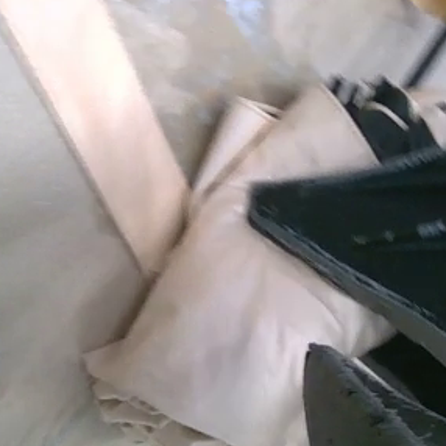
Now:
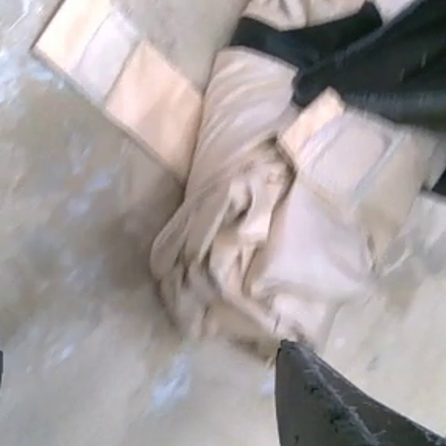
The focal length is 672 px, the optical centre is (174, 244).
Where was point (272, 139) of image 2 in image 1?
moved
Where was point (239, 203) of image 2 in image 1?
moved
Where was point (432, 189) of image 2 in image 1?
moved
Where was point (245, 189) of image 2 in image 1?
moved
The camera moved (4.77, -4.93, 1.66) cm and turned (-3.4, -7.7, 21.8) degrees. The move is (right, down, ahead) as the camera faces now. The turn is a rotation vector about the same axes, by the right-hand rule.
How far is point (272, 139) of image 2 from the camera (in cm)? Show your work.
Same point in image 1: it moved, so can't triangulate
Depth ≈ 19.5 cm
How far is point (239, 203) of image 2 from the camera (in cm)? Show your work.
Same point in image 1: it moved, so can't triangulate
Depth ≈ 18.0 cm
